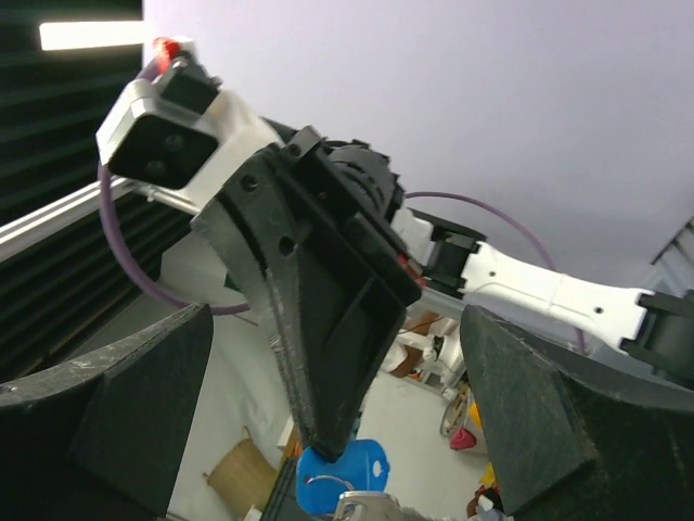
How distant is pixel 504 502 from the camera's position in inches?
4.32

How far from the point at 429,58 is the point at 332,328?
0.55 meters

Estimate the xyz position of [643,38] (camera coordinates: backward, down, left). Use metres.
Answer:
(-0.531, -0.277, -0.376)

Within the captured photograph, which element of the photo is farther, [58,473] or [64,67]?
[64,67]

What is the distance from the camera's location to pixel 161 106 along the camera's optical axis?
188 millimetres

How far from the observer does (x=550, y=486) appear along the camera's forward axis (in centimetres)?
8.7

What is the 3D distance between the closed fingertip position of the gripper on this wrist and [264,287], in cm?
5.1

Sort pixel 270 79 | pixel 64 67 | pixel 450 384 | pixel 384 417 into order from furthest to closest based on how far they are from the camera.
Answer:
pixel 384 417
pixel 64 67
pixel 450 384
pixel 270 79

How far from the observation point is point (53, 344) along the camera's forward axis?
9.090 ft

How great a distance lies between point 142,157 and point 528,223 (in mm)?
627

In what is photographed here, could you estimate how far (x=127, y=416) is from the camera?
0.291ft

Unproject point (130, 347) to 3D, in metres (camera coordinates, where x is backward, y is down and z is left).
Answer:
(-0.099, 0.021, 0.050)

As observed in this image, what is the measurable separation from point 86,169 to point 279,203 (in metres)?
2.74

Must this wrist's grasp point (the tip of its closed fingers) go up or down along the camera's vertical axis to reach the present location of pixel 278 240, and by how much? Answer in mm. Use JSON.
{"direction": "up", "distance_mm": 27}

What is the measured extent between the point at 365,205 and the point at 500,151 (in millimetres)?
511

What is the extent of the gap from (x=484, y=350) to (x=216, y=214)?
133mm

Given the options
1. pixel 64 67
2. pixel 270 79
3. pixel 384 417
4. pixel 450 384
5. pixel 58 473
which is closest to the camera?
pixel 58 473

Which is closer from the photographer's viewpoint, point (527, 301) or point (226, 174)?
point (226, 174)

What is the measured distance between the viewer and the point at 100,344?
9.701 ft

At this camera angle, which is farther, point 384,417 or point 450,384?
point 384,417

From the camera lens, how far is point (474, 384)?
133 millimetres

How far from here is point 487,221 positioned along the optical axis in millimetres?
713

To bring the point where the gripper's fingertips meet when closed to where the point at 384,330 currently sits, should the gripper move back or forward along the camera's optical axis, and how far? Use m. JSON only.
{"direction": "forward", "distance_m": 0.048}

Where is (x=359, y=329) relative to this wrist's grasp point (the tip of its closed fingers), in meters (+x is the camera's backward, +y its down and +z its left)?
(-0.044, 0.013, -0.010)

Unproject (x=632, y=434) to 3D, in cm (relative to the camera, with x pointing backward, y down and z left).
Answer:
(-6.2, 2.6, -4.2)

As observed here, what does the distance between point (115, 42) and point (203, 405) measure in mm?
2138

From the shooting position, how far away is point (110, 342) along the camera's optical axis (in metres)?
2.99
